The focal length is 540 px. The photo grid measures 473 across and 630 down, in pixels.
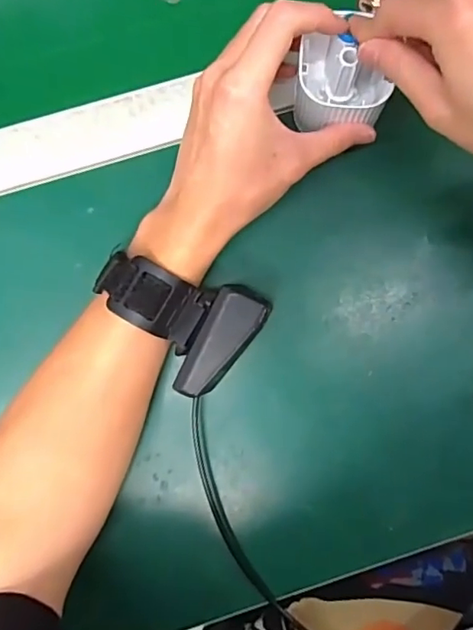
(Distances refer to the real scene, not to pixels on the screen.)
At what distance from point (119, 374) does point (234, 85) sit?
164 millimetres

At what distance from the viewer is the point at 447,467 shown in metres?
0.348

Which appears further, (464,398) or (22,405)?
(464,398)

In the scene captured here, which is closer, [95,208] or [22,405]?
[22,405]

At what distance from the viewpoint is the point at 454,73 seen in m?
0.220

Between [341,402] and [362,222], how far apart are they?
120 mm

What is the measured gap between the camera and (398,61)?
249mm

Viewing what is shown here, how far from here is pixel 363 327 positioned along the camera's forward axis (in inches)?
13.97

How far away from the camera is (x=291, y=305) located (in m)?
0.357

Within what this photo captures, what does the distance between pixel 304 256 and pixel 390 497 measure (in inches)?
6.52

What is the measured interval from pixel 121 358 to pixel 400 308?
17.8 cm

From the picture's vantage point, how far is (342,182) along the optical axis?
341 millimetres

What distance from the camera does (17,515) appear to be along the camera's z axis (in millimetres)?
292

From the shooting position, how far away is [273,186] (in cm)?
30.2

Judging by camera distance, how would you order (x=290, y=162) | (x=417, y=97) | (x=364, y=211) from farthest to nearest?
(x=364, y=211)
(x=290, y=162)
(x=417, y=97)

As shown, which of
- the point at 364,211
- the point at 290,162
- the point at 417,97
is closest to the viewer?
the point at 417,97

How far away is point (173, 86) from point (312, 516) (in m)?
0.296

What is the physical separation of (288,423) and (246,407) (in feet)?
0.098

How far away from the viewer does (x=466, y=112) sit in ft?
0.751

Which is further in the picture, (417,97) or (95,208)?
(95,208)

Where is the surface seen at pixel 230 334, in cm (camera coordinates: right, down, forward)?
(-0.2, 0.9, 31.3)

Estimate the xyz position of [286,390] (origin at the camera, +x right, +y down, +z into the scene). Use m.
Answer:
(0.034, 0.048, 0.362)

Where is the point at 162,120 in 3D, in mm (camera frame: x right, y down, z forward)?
(-48, -130, 352)
